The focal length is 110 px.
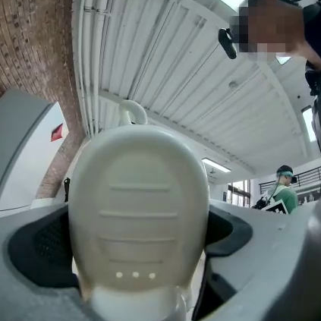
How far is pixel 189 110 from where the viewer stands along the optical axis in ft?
7.031

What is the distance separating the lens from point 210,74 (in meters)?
1.401

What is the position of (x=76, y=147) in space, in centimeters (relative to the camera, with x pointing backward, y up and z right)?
(-273.8, 32.2, -241.8)

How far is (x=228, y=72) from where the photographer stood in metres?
1.313

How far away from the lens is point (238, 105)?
70.72 inches

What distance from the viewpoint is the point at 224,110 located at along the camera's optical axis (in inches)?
78.12

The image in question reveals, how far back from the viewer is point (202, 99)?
73.11 inches

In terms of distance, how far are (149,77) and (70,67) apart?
1261mm

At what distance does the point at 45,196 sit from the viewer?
5.903 feet

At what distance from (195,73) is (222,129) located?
1.437 m

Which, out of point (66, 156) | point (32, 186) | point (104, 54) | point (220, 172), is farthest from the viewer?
point (220, 172)

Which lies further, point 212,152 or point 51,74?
point 212,152

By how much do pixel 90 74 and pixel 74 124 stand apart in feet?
4.346

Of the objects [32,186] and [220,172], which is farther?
[220,172]

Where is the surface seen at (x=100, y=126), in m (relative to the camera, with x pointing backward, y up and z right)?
(-3.198, 1.075, -1.887)

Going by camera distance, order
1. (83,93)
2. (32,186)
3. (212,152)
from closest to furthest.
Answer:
(32,186), (83,93), (212,152)

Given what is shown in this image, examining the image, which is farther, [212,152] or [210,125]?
[212,152]

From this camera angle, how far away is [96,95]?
5.170 ft

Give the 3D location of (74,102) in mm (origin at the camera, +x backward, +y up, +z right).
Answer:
(-1624, 1113, -1619)

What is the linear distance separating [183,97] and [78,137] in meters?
2.807

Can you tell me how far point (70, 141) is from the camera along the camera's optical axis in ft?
7.331

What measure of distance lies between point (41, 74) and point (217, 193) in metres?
6.824

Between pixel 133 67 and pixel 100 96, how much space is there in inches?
35.11
